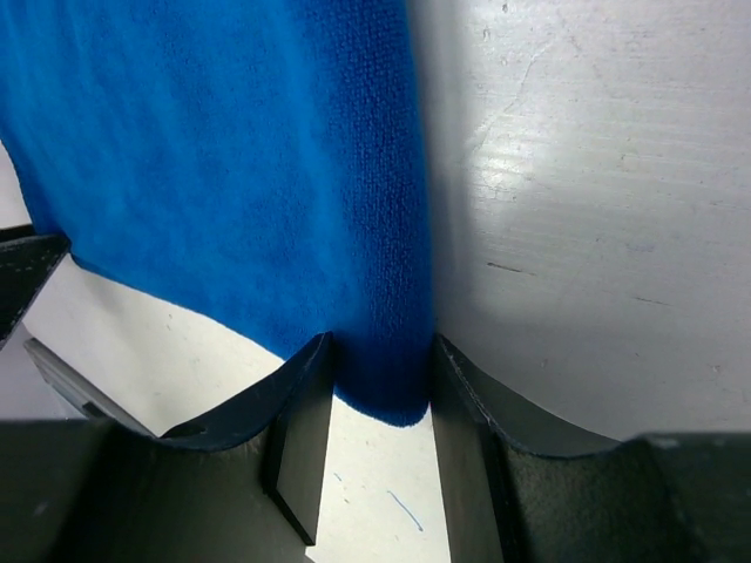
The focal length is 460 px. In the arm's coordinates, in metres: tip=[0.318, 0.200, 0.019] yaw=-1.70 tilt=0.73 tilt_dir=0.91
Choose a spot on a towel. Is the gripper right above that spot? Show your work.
Towel: at (223, 155)
Spot straight below the gripper: (380, 344)
Offset right in the image ≈ -0.073 m
Offset up in the image ≈ 0.049 m
Image right, in the arm's axes = (cos(yaw), sin(yaw)) = (cos(-1.70), sin(-1.70)) = (-0.129, -0.992)
Image up, in the arm's axes = (-sin(yaw), cos(yaw)) = (0.992, -0.129)
Move = offset right × image right + offset up × image up = -0.073 × (-0.129, -0.992) + 0.049 × (0.992, -0.129) = (0.058, 0.066) m
Goal = tip + move = (0.318, 0.200) + (0.058, 0.066) = (0.376, 0.266) m
Distance to move = √(0.058² + 0.066²) = 0.088 m
Lined up (within 0.02 m)? 0.088 ≥ 0.02, so no
